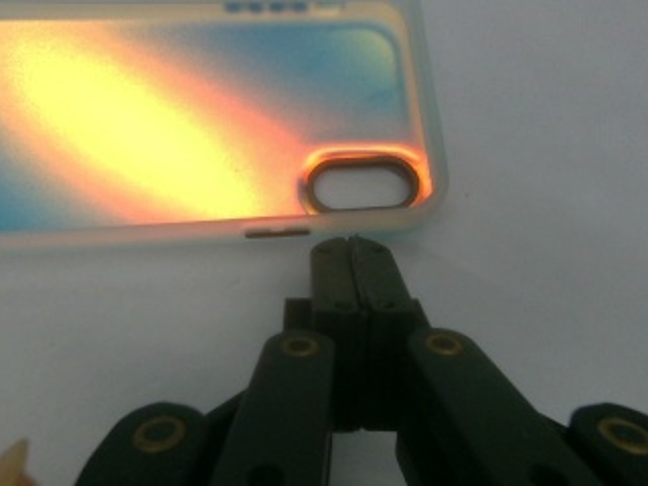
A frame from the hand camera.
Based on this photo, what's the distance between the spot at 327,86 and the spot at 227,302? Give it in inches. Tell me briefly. Close to 2.9 inches.
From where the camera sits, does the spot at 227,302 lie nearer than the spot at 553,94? Yes.
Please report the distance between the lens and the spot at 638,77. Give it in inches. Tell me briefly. Estimated at 5.8 inches.
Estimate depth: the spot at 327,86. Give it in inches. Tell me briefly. Roughly 5.3 inches from the viewpoint.
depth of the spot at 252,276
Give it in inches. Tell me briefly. Roughly 3.8 inches from the viewpoint.
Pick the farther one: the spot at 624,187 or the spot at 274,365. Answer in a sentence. The spot at 624,187 is the more distant one.
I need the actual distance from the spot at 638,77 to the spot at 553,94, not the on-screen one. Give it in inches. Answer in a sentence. It comes to 1.2 inches.
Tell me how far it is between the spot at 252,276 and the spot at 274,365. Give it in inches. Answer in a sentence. It's about 1.5 inches.
